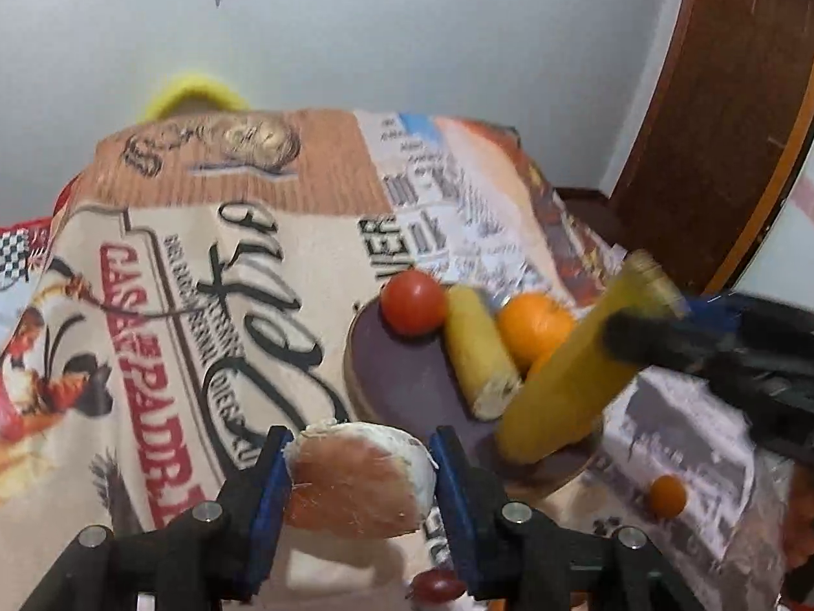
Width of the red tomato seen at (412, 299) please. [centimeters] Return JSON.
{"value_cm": 5}
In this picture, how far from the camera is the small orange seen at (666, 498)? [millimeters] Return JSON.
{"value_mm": 204}
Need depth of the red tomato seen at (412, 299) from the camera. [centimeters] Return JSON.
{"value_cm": 27}
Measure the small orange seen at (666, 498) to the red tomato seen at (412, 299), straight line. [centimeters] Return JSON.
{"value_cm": 24}
